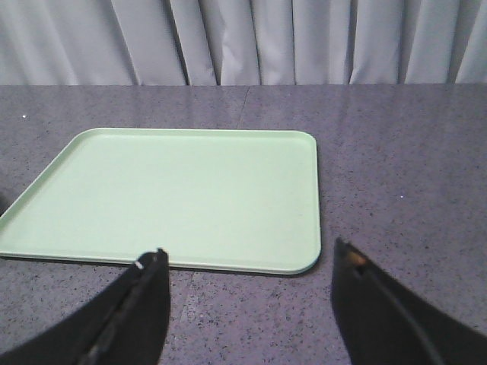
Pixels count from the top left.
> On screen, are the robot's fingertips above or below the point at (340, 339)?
Above.
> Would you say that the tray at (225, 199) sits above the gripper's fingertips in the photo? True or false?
True.
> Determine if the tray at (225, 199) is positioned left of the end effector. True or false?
True.
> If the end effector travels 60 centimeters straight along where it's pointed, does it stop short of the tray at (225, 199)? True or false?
False.
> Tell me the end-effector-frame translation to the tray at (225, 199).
2.4 centimeters left, 11.9 centimeters down, 32.0 centimeters forward.
